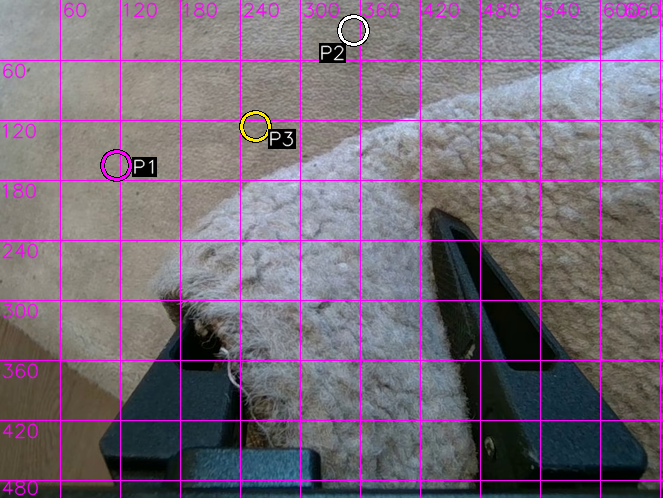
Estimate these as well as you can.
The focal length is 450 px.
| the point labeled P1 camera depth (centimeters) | 57.0 |
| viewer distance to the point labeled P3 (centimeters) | 46.7 |
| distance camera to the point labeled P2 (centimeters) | 43.3 |
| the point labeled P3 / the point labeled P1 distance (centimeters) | 22.7 |
